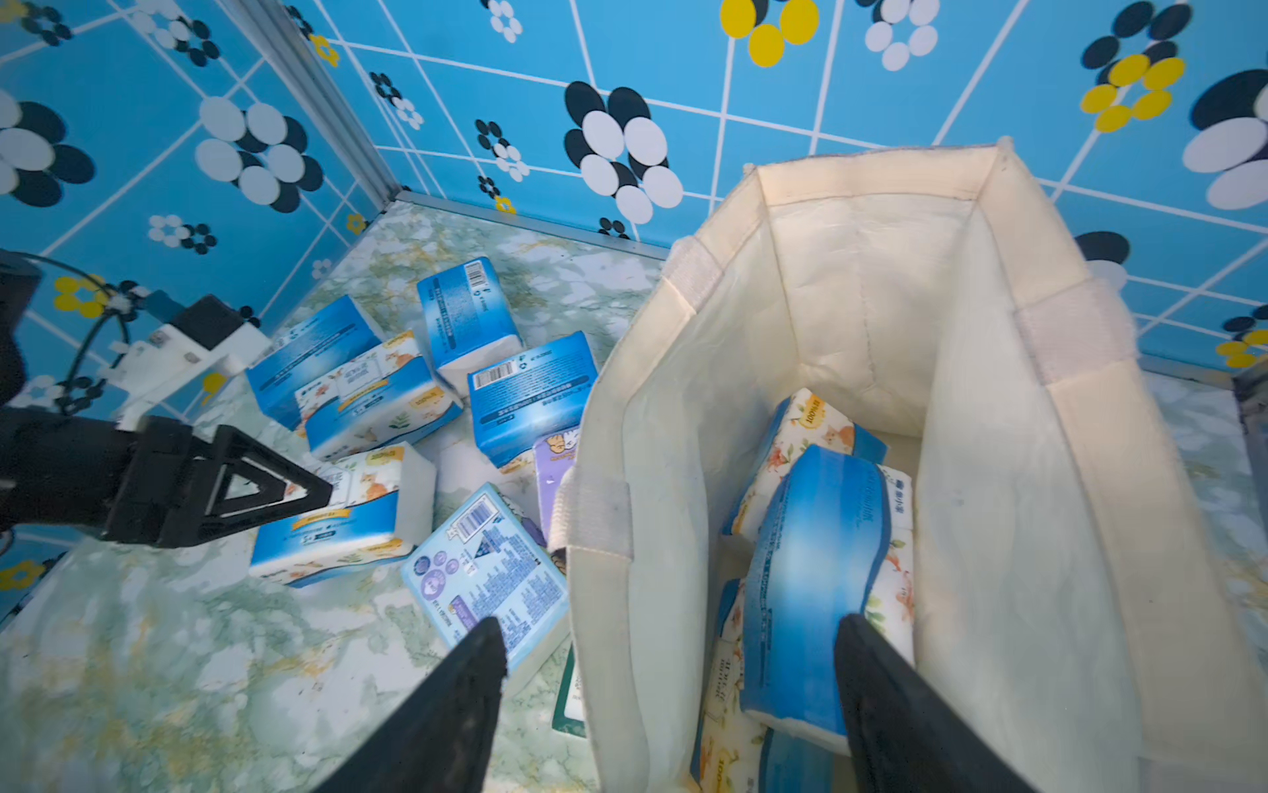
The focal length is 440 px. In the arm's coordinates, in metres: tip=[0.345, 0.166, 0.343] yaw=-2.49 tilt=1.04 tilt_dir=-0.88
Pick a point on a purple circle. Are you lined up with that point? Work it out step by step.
Purple circle: at (433, 582)
Where the gripper would land, going straight down: (678, 670)
Offset right in the picture ~ -0.208 m
Offset up in the picture ~ 0.065 m
Picture right, in the arm's axes = (cos(yaw), sin(yaw)) = (cos(-2.49), sin(-2.49)) = (-0.795, -0.606)
Picture up, in the arm's axes = (-sin(yaw), cos(yaw)) = (0.606, -0.795)
Move = offset right * picture right + offset up * picture up = -0.208 * (-0.795, -0.606) + 0.065 * (0.606, -0.795) = (0.205, 0.074) m
Goal = tip + move = (0.345, 0.166) + (0.205, 0.074) = (0.550, 0.240) m
Distance to move = sqrt(0.205**2 + 0.074**2) = 0.218 m
Lined up (within 0.02 m)? 0.218 >= 0.02, so no
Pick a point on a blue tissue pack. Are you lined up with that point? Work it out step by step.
Blue tissue pack: at (530, 394)
Where the gripper would land, going straight down: (678, 670)
Offset right in the picture ~ -0.149 m
Offset up in the picture ~ 0.230 m
Picture right, in the arm's axes = (cos(yaw), sin(yaw)) = (cos(-2.49), sin(-2.49)) = (-0.795, -0.606)
Picture up, in the arm's axes = (-sin(yaw), cos(yaw)) = (0.606, -0.795)
Move = offset right * picture right + offset up * picture up = -0.149 * (-0.795, -0.606) + 0.230 * (0.606, -0.795) = (0.258, -0.093) m
Goal = tip + move = (0.345, 0.166) + (0.258, -0.093) = (0.603, 0.073) m
Distance to move = sqrt(0.258**2 + (-0.093)**2) = 0.274 m
Lined up (within 0.02 m)? 0.274 >= 0.02, so no
